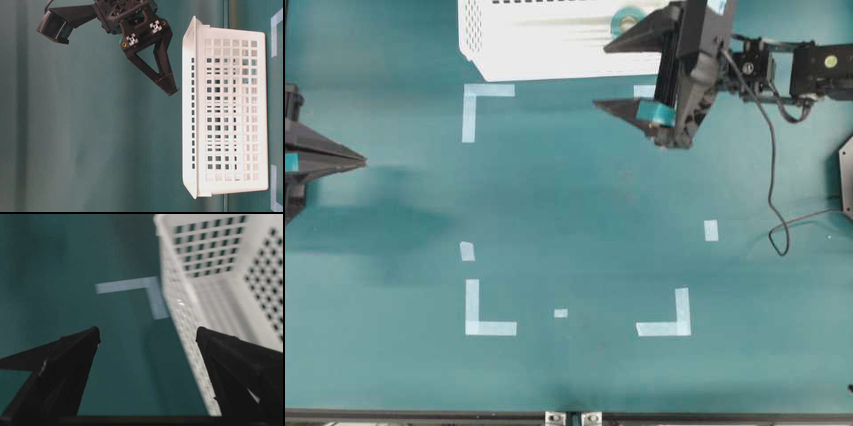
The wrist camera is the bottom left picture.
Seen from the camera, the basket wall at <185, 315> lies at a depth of 28 cm.
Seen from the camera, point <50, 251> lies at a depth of 44 cm.
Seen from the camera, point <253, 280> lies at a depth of 37 cm.
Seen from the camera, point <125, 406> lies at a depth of 31 cm.
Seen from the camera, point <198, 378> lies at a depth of 32 cm.
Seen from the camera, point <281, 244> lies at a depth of 31 cm.
